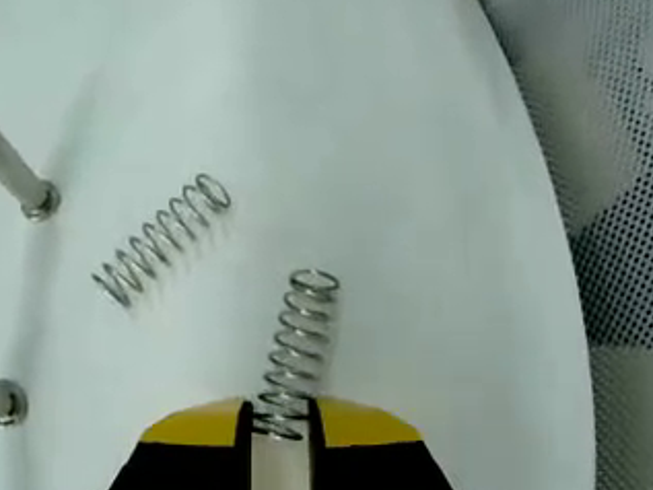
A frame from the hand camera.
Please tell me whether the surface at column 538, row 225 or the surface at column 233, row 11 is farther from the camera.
The surface at column 233, row 11

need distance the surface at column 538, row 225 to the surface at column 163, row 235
14.4cm

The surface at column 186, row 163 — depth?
15.5cm

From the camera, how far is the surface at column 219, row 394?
12.7cm

